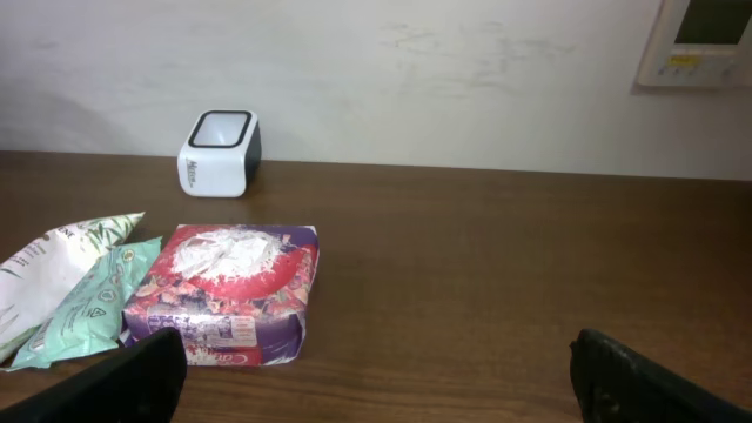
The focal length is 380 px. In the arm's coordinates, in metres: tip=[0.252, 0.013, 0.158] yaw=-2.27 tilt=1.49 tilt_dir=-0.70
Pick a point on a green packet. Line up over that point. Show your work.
Green packet: at (79, 333)
Spot straight below the gripper: below the picture
Error right in the picture ~ -0.212 m
Error up in the picture ~ 0.126 m
Picture right, in the arm's axes = (cos(yaw), sin(yaw)) = (cos(-2.27), sin(-2.27)) = (-0.644, -0.765)
Picture up, in the arm's axes = (-sin(yaw), cos(yaw)) = (0.765, -0.644)
Move = error right * picture right + error up * picture up = -0.212 * (-0.644, -0.765) + 0.126 * (0.765, -0.644) = (0.233, 0.081) m
Target = tip + move = (0.252, 0.013) + (0.233, 0.081) = (0.485, 0.094) m
Length of the move = sqrt(0.233**2 + 0.081**2) = 0.247 m
Lined up already (within 0.02 m)? 0.247 >= 0.02, so no
